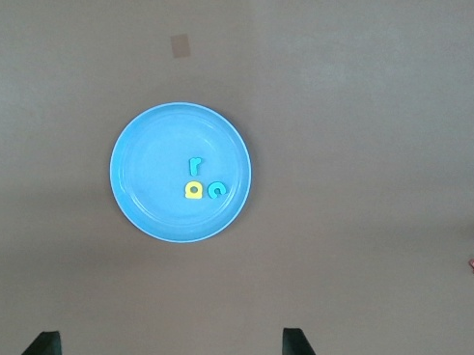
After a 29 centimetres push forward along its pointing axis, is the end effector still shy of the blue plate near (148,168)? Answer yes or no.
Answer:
Yes
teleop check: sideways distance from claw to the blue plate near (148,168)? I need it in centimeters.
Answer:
left 6.2
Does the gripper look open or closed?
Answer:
Open.
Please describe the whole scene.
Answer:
A round blue plate sits on a plain greyish-brown surface, with three small letter-like pieces on it, two teal and one yellow. Two dark gripper fingers show at the bottom edge, and a bit of something red peeks in at the right edge. There is also a faint brownish square mark on the surface above the plate.
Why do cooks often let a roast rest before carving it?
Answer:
So it keeps more of its juices.
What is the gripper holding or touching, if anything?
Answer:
Nothing.
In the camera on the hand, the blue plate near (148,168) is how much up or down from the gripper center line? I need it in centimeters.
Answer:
up 7.0
